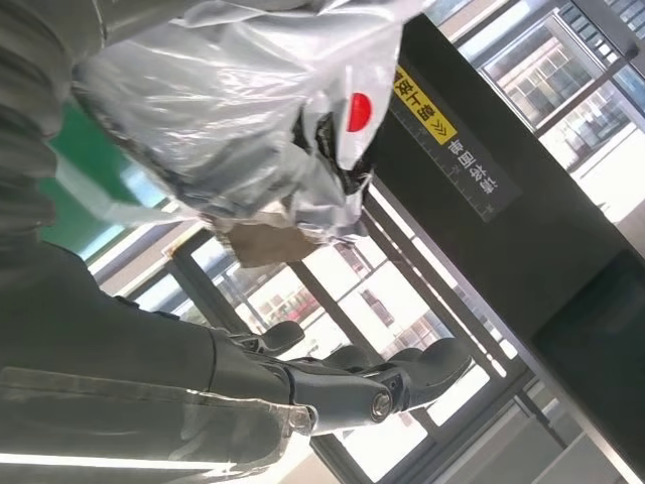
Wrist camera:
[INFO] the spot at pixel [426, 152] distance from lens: 37.9 centimeters
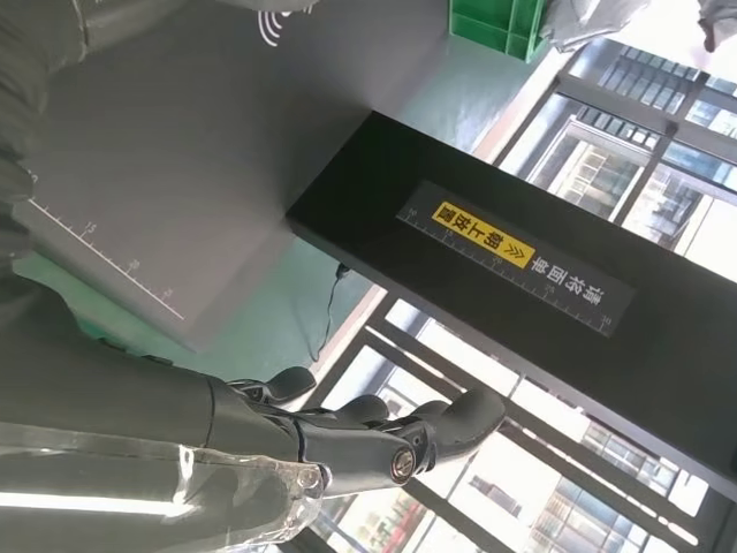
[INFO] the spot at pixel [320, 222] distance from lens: 42.4 centimeters
